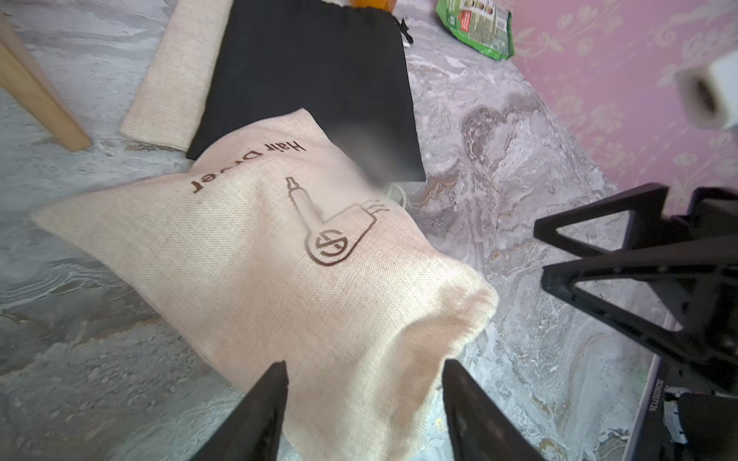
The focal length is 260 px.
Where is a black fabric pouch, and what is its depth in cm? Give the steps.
Pixel: (313, 55)
Edge pixels: (213, 74), (411, 99)
Apparent size = √((411 − 213)² + (99 − 74)²) = 200 px
True size ≈ 19.9 cm
Depth = focal length × true size ÷ apparent size = 260 × 19.9 ÷ 200 = 25.9 cm
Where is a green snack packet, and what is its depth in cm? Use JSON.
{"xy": [475, 20], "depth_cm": 43.8}
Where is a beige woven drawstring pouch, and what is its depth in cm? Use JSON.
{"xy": [283, 264], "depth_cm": 14.3}
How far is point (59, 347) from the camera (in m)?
0.159
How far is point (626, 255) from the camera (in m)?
0.131
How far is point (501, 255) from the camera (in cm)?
30.2
